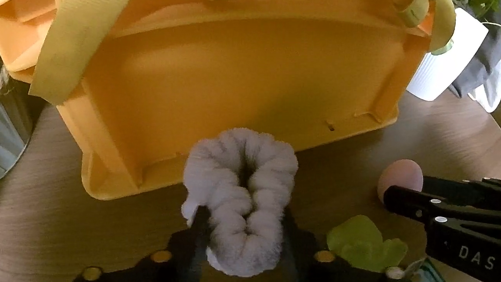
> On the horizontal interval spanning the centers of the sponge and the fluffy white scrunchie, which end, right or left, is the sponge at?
Right.
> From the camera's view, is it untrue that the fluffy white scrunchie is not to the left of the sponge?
Yes.
